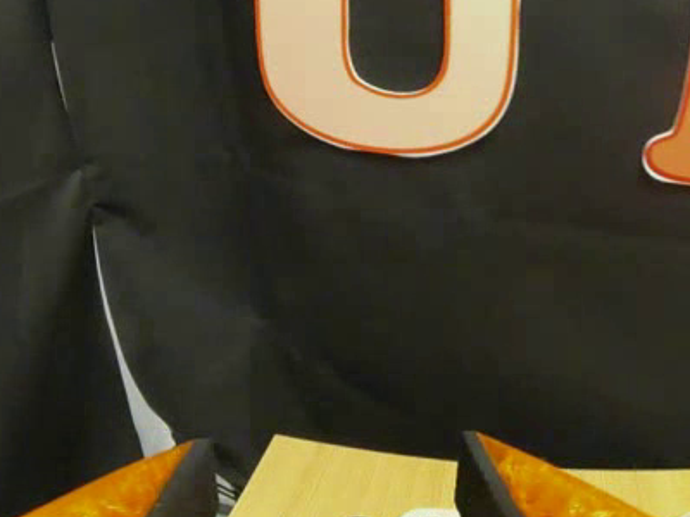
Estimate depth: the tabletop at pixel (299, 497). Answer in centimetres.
60.8cm.
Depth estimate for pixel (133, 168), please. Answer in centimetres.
77.7cm.
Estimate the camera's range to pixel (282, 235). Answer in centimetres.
74.4cm.
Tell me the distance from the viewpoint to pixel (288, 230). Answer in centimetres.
73.5cm.
